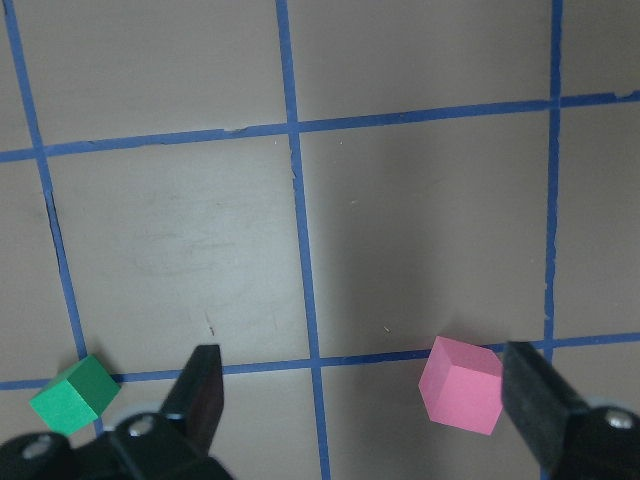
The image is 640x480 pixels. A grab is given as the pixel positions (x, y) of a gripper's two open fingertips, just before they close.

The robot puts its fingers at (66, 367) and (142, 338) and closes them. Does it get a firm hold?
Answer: No

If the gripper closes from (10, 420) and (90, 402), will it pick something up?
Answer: No

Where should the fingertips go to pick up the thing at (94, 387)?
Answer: [[56, 360], [118, 410]]

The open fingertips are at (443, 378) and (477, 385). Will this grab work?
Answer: No

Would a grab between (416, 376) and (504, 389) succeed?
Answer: Yes

